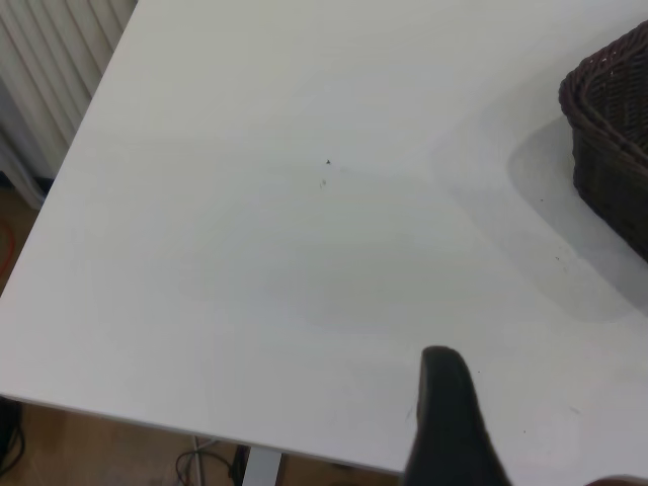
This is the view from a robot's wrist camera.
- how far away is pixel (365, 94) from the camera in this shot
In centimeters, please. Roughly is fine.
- Estimated at 54 centimeters.
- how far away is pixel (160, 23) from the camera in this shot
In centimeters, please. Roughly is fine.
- Estimated at 57 centimeters.
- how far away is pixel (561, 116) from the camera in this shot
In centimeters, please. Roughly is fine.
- Estimated at 53 centimeters.
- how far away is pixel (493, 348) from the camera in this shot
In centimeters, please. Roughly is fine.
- Estimated at 44 centimeters.
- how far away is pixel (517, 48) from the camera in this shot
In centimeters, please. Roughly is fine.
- Estimated at 56 centimeters.
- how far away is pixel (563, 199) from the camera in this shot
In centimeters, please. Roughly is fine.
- Estimated at 49 centimeters.
